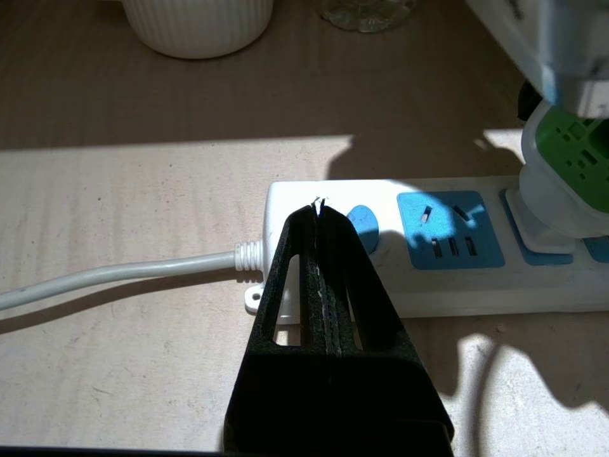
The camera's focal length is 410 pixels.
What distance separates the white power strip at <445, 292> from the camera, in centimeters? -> It's 15.0cm away.
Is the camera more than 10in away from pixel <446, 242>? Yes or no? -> No.
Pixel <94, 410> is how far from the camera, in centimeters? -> Looks like 15.5cm.
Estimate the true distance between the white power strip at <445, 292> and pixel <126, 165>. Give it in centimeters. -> approx 16.7cm
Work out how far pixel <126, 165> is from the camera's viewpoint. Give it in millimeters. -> About 214mm.
